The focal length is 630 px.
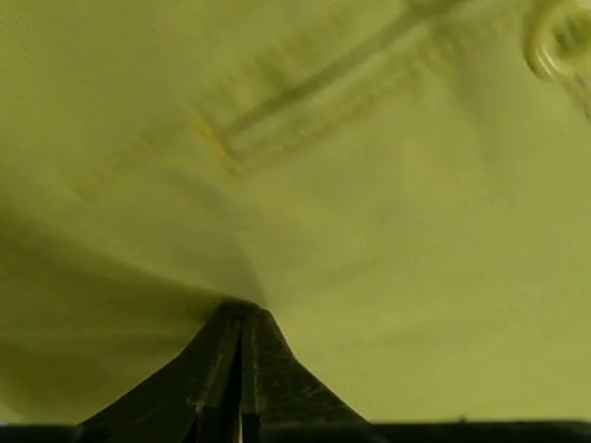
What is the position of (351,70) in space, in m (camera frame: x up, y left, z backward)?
(0.030, -0.011, -0.126)

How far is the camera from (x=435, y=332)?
0.16m

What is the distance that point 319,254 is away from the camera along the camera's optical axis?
0.14 meters

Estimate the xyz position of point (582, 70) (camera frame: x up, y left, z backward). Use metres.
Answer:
(0.032, -0.060, -0.135)

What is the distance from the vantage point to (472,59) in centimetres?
12.9

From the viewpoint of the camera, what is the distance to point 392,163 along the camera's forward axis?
13.5 centimetres

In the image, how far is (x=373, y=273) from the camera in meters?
0.15

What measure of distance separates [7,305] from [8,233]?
1.9cm

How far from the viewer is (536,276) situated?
0.16 metres

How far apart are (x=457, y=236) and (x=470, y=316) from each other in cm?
2.5

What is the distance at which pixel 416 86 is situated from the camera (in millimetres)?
130

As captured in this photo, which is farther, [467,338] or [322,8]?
[467,338]

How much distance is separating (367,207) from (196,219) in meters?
0.04

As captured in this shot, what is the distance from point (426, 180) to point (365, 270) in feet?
0.08

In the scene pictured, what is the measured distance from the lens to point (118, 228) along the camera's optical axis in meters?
0.13

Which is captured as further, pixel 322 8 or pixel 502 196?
pixel 502 196

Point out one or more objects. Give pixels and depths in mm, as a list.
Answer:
- trousers (277,54): 122 mm

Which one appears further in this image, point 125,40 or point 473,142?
point 473,142
